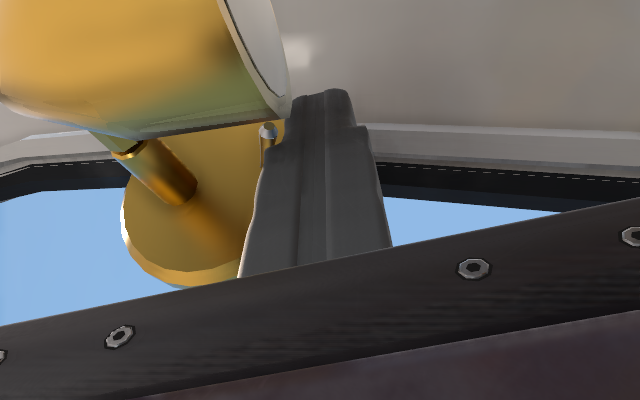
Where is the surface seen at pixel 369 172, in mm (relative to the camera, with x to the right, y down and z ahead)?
(11, -6, 120)

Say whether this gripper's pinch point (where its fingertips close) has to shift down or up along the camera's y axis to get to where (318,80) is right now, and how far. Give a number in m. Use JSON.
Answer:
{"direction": "up", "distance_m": 0.027}

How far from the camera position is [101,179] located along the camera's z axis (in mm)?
249

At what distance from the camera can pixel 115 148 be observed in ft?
0.56

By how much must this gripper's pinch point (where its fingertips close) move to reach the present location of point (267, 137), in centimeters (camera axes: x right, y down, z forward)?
(-2.0, 0.5, 0.0)

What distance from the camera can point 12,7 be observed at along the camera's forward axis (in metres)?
0.12

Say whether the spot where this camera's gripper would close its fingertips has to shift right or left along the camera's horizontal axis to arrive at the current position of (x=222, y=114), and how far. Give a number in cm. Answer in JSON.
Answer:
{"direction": "left", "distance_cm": 2.5}

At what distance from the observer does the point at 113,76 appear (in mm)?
115

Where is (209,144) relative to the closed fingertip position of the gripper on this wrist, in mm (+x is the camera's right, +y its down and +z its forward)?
(-47, 4, 31)

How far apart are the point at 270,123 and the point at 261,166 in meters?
0.02

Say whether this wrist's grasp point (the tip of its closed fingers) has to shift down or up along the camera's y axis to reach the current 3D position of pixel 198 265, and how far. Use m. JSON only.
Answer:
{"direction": "down", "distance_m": 0.051}

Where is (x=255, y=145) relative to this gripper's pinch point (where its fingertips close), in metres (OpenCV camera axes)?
(-0.027, 0.005, 0.024)

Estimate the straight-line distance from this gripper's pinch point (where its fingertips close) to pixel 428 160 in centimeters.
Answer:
4.4

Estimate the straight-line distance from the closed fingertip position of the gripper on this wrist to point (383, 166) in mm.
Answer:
33

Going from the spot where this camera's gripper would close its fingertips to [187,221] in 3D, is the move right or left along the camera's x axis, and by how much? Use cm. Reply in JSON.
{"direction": "left", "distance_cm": 5.2}

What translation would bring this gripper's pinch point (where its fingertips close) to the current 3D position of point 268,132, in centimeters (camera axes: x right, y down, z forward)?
(-2.0, 0.3, -0.1)

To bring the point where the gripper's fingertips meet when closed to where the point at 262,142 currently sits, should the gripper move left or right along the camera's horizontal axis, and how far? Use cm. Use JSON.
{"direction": "left", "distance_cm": 2.2}

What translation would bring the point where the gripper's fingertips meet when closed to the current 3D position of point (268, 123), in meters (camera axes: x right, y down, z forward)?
(-0.020, 0.000, 0.000)
